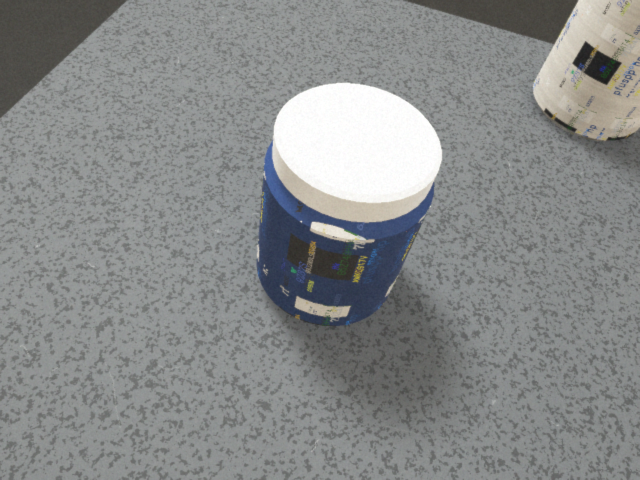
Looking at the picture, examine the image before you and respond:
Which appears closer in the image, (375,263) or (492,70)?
(375,263)

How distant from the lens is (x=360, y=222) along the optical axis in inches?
7.84

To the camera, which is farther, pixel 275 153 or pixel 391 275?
pixel 391 275

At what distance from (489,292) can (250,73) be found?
21.5 cm

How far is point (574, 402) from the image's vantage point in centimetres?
25.4

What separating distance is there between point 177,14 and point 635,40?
0.306 m

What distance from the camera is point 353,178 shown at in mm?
191

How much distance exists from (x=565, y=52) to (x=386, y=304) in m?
0.217

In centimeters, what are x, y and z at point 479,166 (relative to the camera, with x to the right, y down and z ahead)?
(10.2, -4.7, 34.5)

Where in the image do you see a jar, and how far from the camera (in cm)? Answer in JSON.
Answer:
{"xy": [342, 200], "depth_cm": 18.8}

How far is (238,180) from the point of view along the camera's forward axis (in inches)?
12.16

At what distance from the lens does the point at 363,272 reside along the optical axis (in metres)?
0.219

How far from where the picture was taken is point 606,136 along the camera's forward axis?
367 millimetres

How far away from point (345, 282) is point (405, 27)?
0.941 ft

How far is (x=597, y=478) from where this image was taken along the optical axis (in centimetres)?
23.4

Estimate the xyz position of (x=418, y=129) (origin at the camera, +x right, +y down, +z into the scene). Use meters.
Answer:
(0.039, -0.043, 0.212)

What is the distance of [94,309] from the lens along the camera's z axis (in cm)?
24.9
